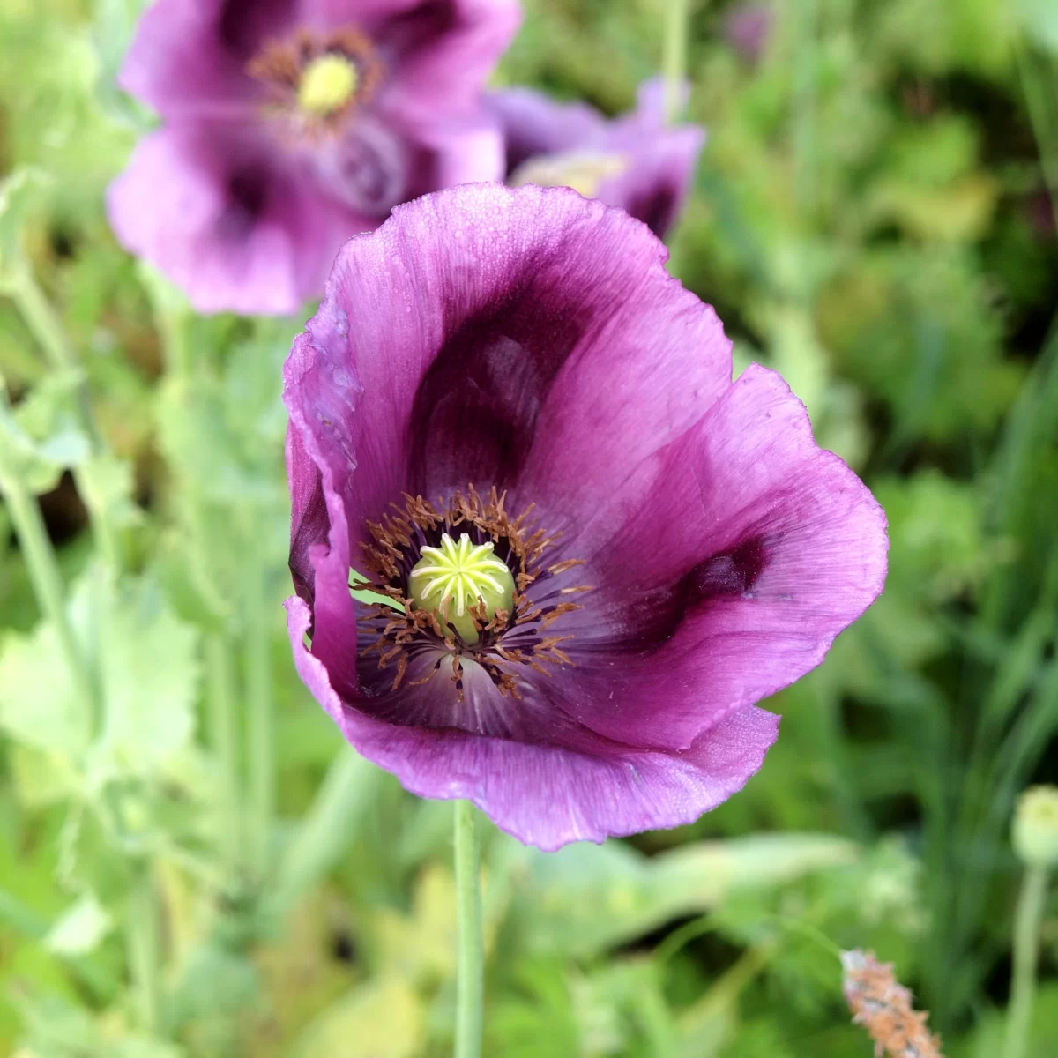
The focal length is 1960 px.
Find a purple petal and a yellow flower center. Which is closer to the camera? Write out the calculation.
Purple petal: pixel (545, 771), depth ~ 24.8 cm
Yellow flower center: pixel (461, 585), depth ~ 28.5 cm
Comparison: 24.8 < 28.5
Closer: purple petal
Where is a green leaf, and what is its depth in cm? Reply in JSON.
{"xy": [655, 884], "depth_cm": 45.4}
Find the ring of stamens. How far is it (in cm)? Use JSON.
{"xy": [488, 623], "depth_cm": 29.0}
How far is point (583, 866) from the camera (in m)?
0.46
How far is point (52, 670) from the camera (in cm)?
36.1
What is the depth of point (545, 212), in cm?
26.7
